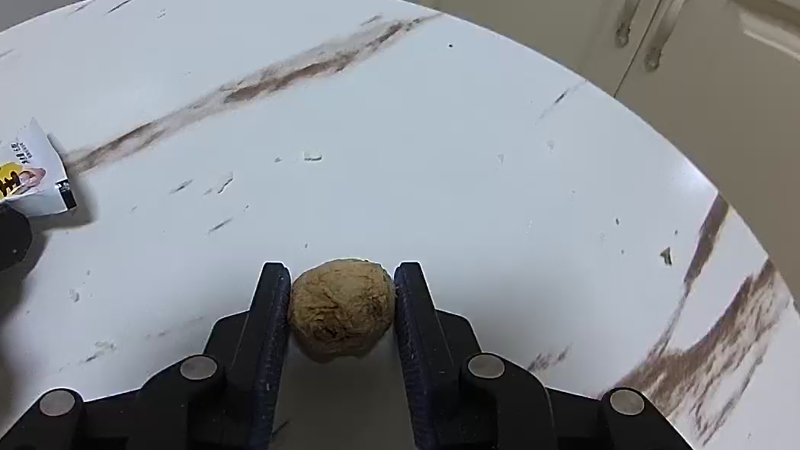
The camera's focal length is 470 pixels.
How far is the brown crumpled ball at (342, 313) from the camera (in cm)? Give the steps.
Actual span ≈ 2.4 cm
Edges: (333, 259), (350, 357)
Apparent span = √((350 − 333)² + (357 − 259)²) = 99 px
Depth = focal length × actual span ÷ apparent span = 470 × 2.4 ÷ 99 = 11.4 cm
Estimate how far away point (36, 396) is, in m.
0.11
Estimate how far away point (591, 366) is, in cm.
11.2
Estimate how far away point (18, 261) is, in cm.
12.6
